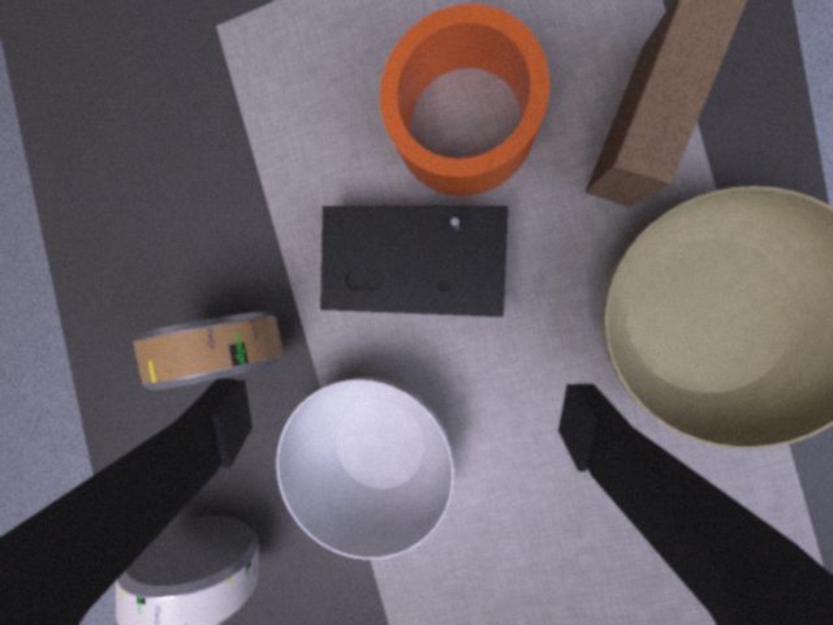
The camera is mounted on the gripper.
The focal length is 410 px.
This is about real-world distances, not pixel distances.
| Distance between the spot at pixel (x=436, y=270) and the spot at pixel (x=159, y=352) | 16.8 cm |
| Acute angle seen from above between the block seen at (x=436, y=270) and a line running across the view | 2° |
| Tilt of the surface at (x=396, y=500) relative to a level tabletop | 45° |
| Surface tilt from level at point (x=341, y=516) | 62° |
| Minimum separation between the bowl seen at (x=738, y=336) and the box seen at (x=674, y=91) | 1.3 cm |
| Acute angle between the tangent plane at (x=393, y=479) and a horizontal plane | 2° |
